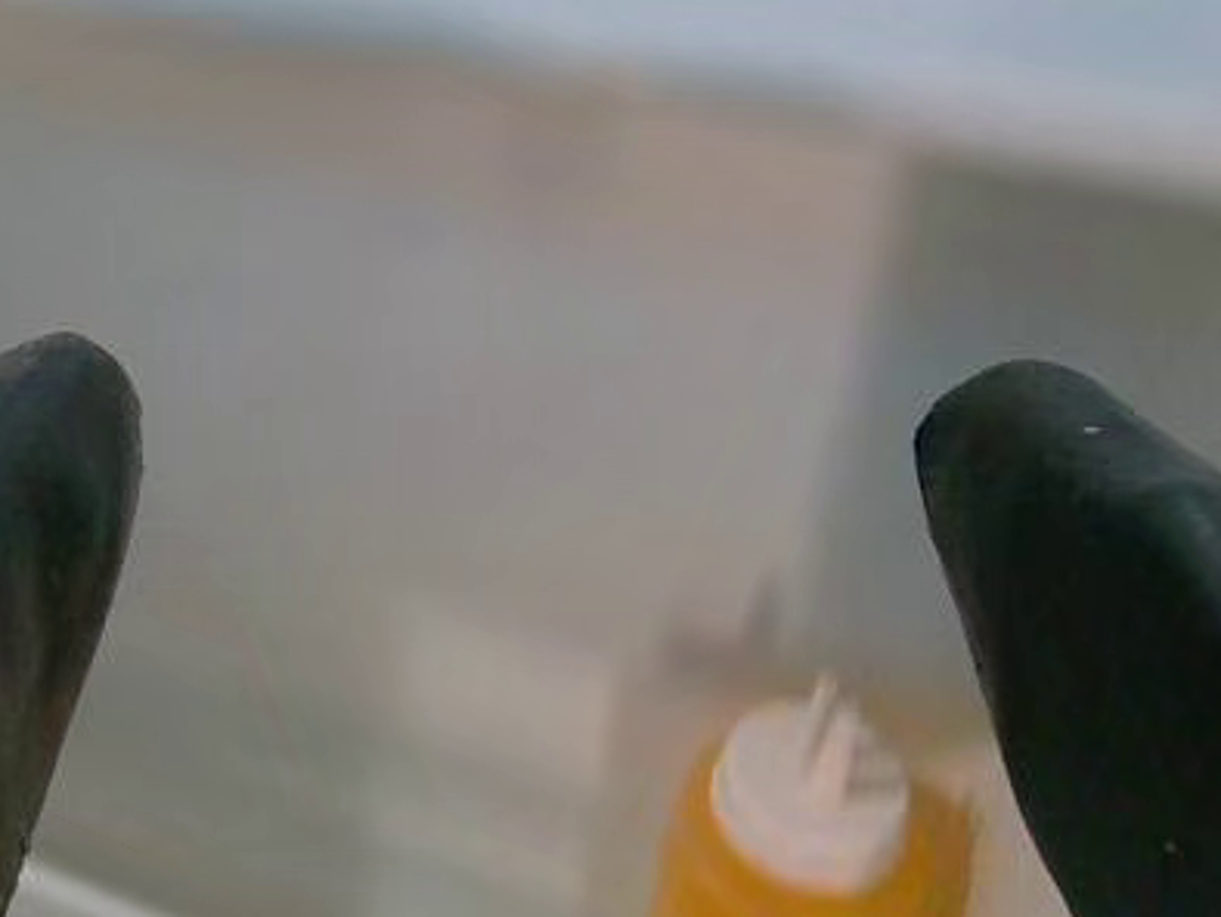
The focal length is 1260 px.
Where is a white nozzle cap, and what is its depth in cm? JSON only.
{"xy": [807, 791], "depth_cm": 26.0}
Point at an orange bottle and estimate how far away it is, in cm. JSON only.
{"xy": [816, 875], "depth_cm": 25.0}
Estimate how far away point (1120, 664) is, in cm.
7.4
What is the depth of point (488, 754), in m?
0.31
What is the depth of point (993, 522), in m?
0.09
